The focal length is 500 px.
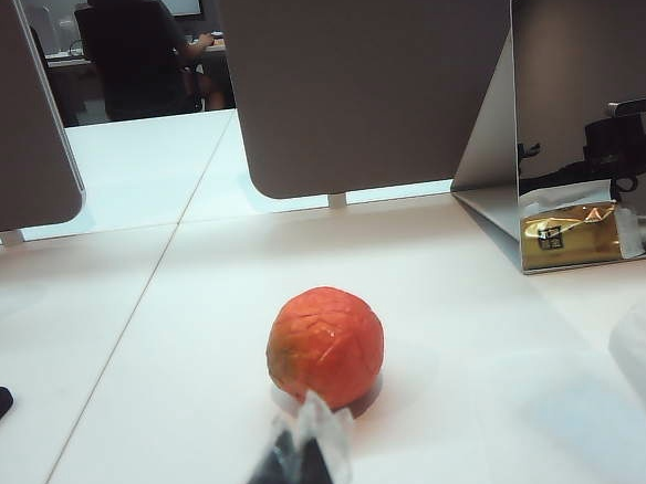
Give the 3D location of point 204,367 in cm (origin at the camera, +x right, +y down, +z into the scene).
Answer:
(-8.8, 9.3, 37.4)

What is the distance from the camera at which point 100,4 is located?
2.23 metres

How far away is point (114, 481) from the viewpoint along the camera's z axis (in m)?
0.29

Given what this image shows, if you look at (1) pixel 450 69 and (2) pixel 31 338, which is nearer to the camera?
(2) pixel 31 338

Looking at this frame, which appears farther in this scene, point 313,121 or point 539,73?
point 313,121

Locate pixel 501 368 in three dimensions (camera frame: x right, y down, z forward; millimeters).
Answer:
(121, 86, 335)

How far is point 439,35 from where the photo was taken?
54.1 centimetres

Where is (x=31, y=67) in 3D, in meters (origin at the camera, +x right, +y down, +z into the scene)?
(-0.305, -0.183, 0.546)

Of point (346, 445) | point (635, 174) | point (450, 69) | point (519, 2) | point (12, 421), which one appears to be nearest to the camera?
point (346, 445)

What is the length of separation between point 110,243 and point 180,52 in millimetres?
1972

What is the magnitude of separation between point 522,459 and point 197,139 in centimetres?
91.9

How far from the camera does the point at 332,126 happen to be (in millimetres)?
580

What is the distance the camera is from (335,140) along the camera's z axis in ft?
1.93

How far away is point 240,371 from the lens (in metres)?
0.36

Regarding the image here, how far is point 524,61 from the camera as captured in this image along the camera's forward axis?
404 millimetres

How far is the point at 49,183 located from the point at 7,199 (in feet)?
0.18

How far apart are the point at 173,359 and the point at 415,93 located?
38.3 cm

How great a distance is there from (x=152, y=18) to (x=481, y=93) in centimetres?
209.1

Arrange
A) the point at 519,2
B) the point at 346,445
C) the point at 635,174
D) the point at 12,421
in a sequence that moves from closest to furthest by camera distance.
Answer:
1. the point at 346,445
2. the point at 12,421
3. the point at 519,2
4. the point at 635,174

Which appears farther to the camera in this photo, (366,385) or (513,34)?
(513,34)

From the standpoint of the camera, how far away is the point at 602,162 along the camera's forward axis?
0.43m

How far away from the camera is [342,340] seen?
0.29 m

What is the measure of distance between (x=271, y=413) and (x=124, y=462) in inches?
3.51
